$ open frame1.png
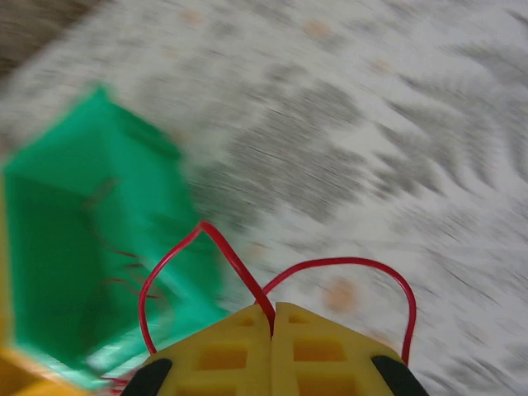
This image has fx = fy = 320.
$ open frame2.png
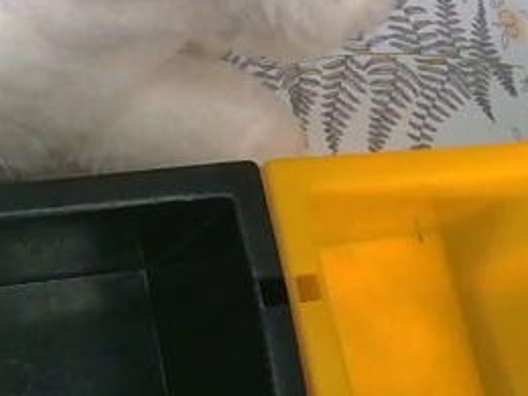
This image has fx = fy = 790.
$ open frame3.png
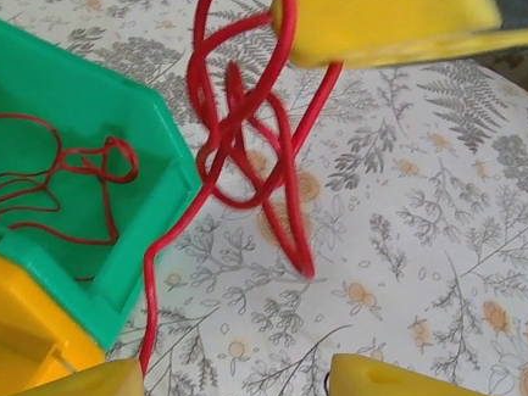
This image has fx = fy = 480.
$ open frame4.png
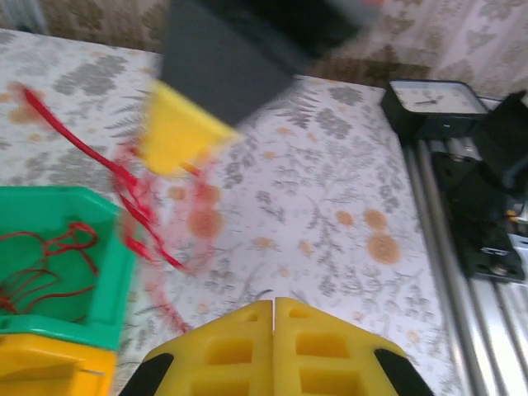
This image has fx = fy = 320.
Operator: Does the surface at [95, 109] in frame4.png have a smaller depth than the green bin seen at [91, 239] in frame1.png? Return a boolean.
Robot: False
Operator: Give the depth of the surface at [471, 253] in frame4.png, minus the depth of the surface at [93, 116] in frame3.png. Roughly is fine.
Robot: 9 centimetres
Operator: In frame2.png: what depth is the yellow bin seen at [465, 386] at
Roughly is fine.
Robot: 30 centimetres
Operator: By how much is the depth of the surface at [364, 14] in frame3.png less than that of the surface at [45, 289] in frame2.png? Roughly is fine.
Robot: 15 centimetres
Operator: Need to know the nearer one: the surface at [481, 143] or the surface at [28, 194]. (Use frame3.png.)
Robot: The surface at [28, 194]
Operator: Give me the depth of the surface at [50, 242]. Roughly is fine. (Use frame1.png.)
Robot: 25 centimetres
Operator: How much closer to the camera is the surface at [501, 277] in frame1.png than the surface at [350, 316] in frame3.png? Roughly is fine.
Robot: 13 centimetres
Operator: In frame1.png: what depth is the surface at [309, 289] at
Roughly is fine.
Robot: 21 centimetres
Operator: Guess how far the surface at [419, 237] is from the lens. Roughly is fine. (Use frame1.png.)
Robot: 19 centimetres
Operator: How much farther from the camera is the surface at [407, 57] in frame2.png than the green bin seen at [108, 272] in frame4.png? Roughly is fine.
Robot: 8 centimetres
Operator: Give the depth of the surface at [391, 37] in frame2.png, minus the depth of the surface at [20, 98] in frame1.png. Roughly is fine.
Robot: -8 centimetres
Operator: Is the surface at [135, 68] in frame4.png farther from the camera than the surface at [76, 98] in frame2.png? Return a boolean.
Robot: True
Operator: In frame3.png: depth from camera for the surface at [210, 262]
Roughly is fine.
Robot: 29 centimetres
